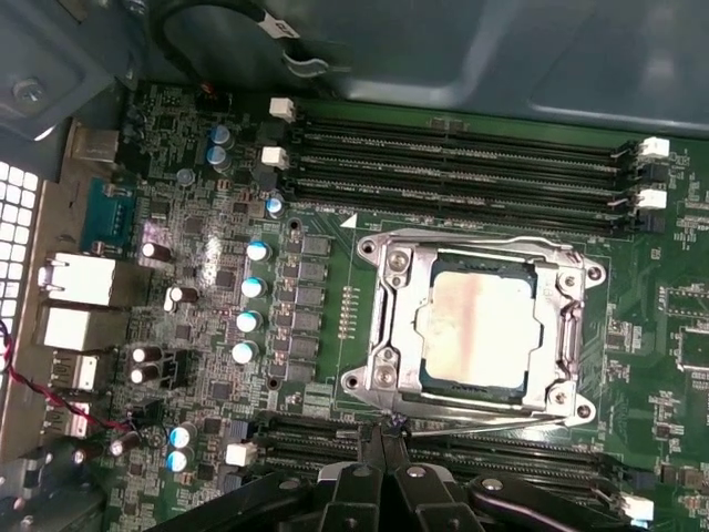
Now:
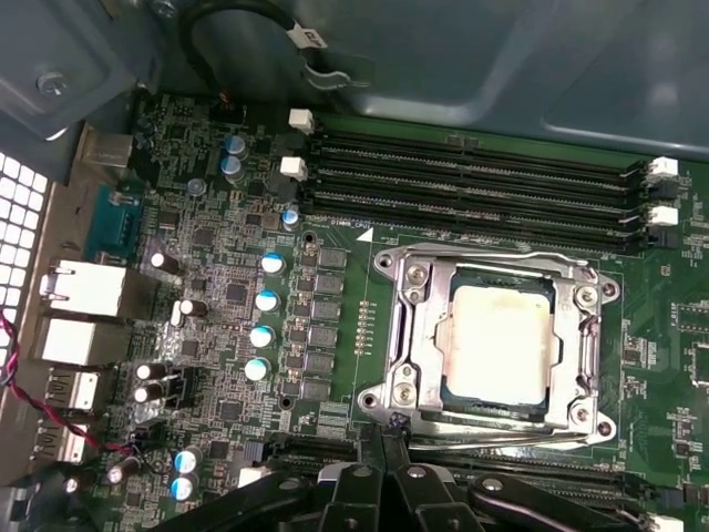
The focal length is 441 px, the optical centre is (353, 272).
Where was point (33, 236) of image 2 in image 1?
[28, 232]
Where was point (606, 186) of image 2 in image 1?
[596, 167]
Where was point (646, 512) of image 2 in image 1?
[619, 492]
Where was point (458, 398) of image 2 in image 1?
[437, 380]
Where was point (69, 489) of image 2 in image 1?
[77, 460]
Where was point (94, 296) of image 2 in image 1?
[87, 287]
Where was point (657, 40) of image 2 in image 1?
[635, 20]
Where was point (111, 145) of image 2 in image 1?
[98, 141]
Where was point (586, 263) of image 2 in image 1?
[571, 247]
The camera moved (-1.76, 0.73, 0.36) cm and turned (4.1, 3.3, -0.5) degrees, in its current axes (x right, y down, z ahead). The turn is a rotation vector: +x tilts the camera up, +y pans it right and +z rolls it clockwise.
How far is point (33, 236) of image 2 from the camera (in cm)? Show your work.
Match in image 1: (28, 232)
Lens distortion: small
Corrected for the turn = (28, 232) rotated by (-4.1, -3.3, 0.5) degrees = (-11, 260)
Shift in x = -11 − 33 = -44 px
Pixels from centre = -11 − 353 = -364 px
Depth = (focal length × move right − pixels from centre × move ahead) / shift = (441 × (-1.76) − (-364) × 0.36) / (-44) = (-776.16 − (-131.04)) / (-44) = -645.12 / (-44) = 14.7 cm
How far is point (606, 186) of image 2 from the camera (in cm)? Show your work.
Match in image 1: (596, 167)
Lens distortion: small
Corrected for the turn = (596, 167) rotated by (-4.1, -3.3, 0.5) degrees = (562, 204)
Shift in x = 562 − 606 = -44 px
Pixels from centre = 562 − 353 = 209 px
Depth = (focal length × move right − pixels from centre × move ahead) / shift = (441 × (-1.76) − 209 × 0.36) / (-44) = (-776.16 − 75.24) / (-44) = -851.4 / (-44) = 19.3 cm
